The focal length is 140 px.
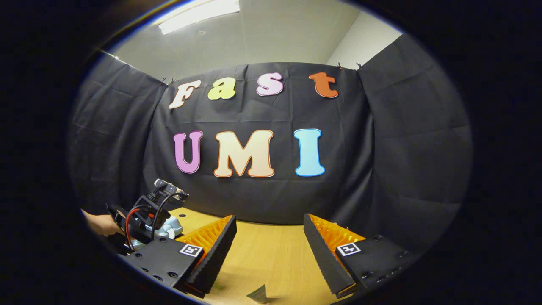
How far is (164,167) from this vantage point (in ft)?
2.672

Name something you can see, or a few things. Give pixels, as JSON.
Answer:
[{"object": "suitcase", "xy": [171, 228]}]

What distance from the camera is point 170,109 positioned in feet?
2.885

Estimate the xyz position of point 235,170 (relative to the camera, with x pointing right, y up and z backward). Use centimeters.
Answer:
(-20.9, -9.5, -77.0)

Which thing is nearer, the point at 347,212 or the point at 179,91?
the point at 347,212

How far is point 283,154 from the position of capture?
76.0 centimetres

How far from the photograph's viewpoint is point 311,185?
718mm

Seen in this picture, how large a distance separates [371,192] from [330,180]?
0.383 m

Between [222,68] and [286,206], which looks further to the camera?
[222,68]

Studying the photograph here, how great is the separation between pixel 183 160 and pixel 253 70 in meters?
0.925

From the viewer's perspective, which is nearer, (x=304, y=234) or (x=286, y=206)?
(x=304, y=234)

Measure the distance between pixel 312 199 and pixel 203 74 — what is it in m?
1.430

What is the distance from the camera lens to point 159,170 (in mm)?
819

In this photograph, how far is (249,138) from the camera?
79.1cm

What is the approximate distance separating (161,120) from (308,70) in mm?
1334

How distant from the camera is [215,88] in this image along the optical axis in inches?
33.82

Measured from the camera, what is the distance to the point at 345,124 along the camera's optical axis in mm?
756

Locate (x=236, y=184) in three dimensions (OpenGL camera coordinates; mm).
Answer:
(-208, -192, -764)
